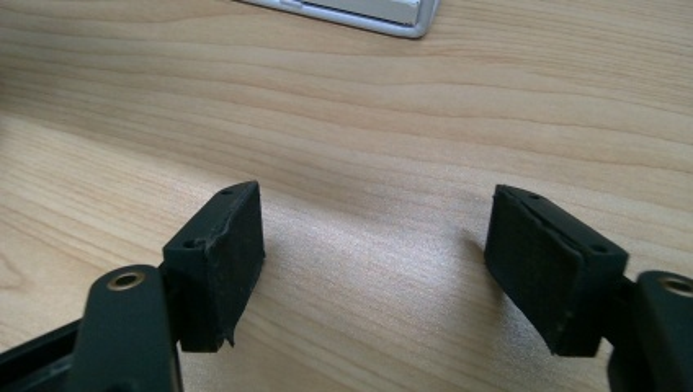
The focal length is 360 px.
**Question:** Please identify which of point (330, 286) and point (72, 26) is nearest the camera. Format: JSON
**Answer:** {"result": "point (330, 286)"}

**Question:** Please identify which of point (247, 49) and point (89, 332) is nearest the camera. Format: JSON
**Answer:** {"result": "point (89, 332)"}

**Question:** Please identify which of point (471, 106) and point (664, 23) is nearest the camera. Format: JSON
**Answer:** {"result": "point (471, 106)"}

